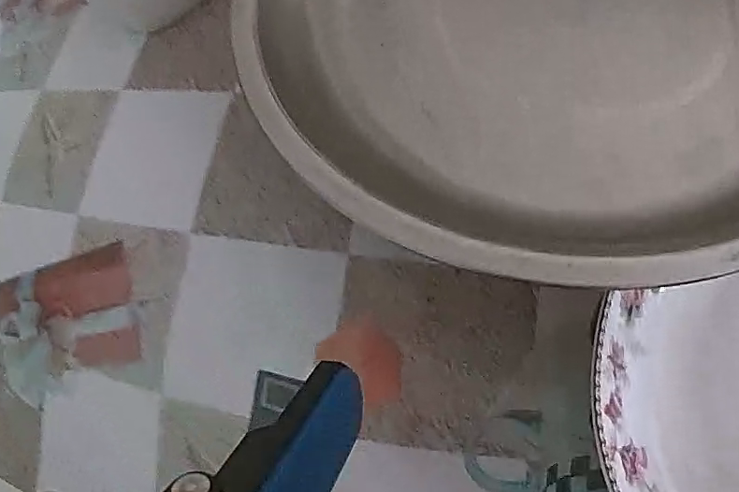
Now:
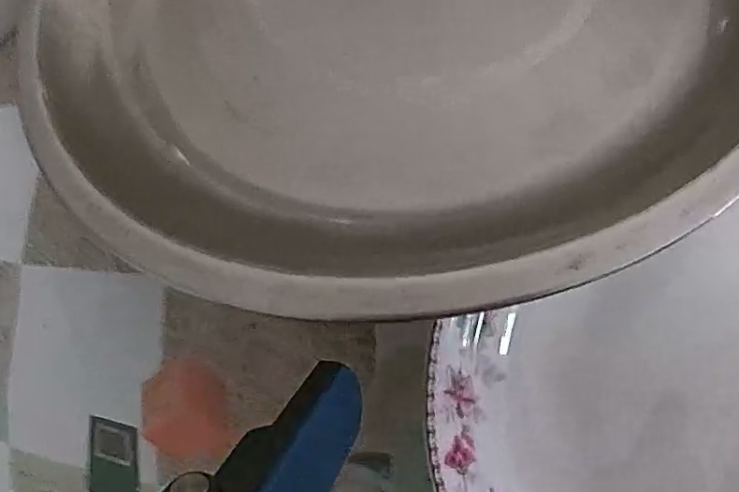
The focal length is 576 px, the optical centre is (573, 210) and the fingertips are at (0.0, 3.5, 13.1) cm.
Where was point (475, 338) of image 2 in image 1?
[629, 316]
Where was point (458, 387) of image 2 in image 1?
[615, 355]
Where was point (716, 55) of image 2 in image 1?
out of view
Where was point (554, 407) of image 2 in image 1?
[681, 380]
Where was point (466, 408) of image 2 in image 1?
[618, 372]
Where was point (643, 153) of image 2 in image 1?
out of view
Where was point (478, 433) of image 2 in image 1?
[625, 394]
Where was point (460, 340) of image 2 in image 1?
[619, 316]
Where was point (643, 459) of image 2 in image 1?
out of view
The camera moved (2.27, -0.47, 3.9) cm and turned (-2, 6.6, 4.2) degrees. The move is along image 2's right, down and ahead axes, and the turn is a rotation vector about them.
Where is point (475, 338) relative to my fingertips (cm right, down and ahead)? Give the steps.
In image 1: (629, 316)
Lens distortion: small
Corrected for the turn = (629, 316) rotated by (2, -6.6, -4.2) degrees = (569, 293)
Parallax in x = 569 − 475 = 94 px
Pixels from centre = 569 − 573 = -4 px
Depth = (focal length × move right − pixels from centre × move ahead) ÷ parallax = (576 × 2.27 − (-4) × 3.9) ÷ 94 = (1307.52 − (-15.6)) ÷ 94 = 1323.12 ÷ 94 = 14.1 cm
Right of the camera = (x − centre x) × depth ÷ focal length = (475 − 573) × 14.1 ÷ 576 = -2.4 cm
Down from the camera = (y − centre y) × depth ÷ focal length = (338 − 210) × 14.1 ÷ 576 = 3.1 cm
From the fingertips = (right, down, depth) − fingertips = (-2.4, 3.1, 14.1) − (0.0, 3.5, 13.1) = (-2.4, -0.4, 1.0) cm
Is that point where the fingertips would close? maybe
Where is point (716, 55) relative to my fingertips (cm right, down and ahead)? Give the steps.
In image 1: out of view, so can't triangulate
Estimated depth ≈ 15.2 cm
Right of the camera ≈ 4.0 cm
Down from the camera ≈ -4.3 cm
From the fingertips = (right, down, depth) − fingertips = (4.0, -4.3, 15.2) − (0.0, 3.5, 13.1) = (4.0, -7.8, 2.1) cm
Is that point where the fingertips would close? no
